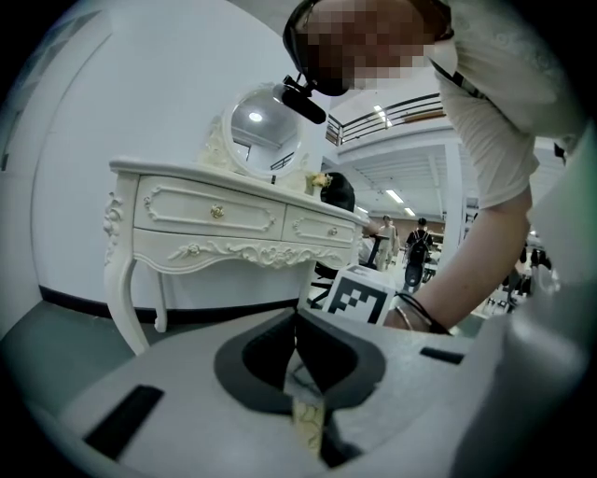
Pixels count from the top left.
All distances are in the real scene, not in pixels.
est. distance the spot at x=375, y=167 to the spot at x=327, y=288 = 3.49m
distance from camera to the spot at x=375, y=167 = 3.20m
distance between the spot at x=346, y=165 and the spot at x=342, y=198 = 2.84m
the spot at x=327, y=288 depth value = 1.39m
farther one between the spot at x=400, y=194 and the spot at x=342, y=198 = the spot at x=400, y=194
